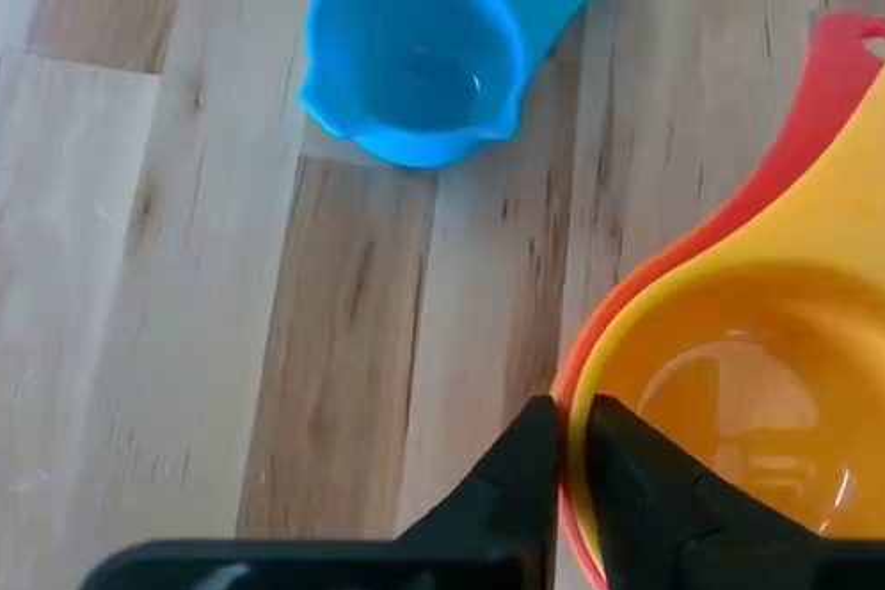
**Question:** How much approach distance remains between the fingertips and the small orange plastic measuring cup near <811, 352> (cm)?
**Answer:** 1.8 cm

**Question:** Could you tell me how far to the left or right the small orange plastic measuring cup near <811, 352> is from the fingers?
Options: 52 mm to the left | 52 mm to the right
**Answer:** 52 mm to the right

